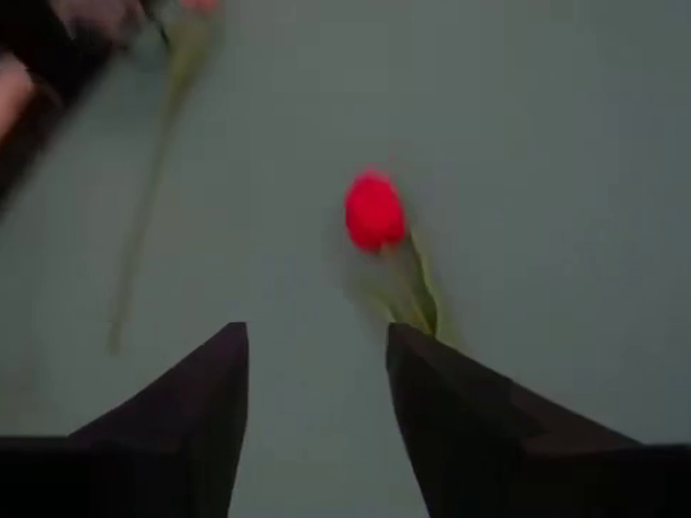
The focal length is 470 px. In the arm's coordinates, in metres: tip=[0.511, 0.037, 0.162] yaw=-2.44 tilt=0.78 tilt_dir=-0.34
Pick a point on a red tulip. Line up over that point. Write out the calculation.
Red tulip: pixel (375, 215)
Going straight down, the gripper lands at: (435, 376)
Offset right in the image ≈ -0.020 m
Offset up in the image ≈ 0.085 m
Image right, in the arm's axes = (cos(yaw), sin(yaw)) = (cos(-2.44), sin(-2.44)) = (-0.764, -0.645)
Image up, in the arm's axes = (-sin(yaw), cos(yaw)) = (0.645, -0.764)
Move = offset right * image right + offset up * image up = -0.020 * (-0.764, -0.645) + 0.085 * (0.645, -0.764) = (0.070, -0.052) m
Goal = tip + move = (0.511, 0.037) + (0.070, -0.052) = (0.581, -0.015) m
Length of the move = sqrt(0.070^2 + (-0.052)^2) = 0.087 m
Lined up before moving (within 0.02 m)? 0.087 >= 0.02, so no
